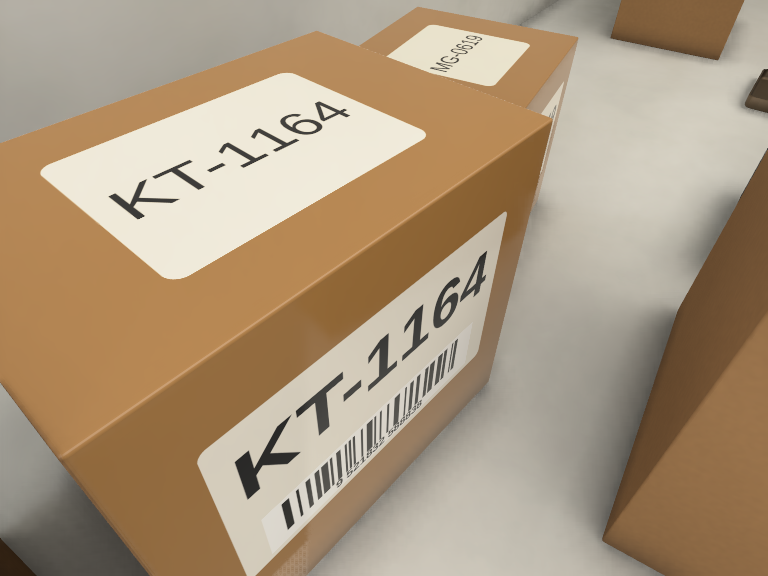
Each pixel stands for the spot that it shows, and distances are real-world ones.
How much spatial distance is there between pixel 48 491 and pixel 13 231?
11.69 inches

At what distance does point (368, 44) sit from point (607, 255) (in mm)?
379

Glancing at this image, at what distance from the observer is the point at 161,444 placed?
214mm

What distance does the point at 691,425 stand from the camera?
1.043 feet

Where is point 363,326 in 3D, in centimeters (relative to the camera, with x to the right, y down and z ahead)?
(-1.1, 2.0, 29.3)

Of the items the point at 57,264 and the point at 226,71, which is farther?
the point at 226,71

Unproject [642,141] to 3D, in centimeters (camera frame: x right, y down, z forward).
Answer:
(41.6, -23.6, 89.1)

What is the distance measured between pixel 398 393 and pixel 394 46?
390mm

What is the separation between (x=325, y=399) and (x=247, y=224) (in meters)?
0.102

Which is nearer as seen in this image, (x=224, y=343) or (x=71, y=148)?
(x=224, y=343)

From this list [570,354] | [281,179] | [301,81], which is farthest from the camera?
[570,354]

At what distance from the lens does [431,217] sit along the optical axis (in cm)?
29.2

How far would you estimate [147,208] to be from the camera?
277mm

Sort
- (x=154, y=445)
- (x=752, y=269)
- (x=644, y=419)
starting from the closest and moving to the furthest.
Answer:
1. (x=154, y=445)
2. (x=752, y=269)
3. (x=644, y=419)

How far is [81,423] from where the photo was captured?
0.189 meters

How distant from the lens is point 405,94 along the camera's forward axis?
14.67 inches

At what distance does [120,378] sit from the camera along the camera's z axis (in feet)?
0.664

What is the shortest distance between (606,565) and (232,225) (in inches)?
14.91

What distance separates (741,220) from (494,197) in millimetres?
247

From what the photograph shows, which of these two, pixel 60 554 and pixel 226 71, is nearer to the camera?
pixel 226 71

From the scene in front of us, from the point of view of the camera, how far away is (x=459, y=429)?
0.508 m

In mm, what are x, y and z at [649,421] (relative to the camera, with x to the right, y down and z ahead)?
(222, 111, 462)

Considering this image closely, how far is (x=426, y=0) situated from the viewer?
91.6 centimetres
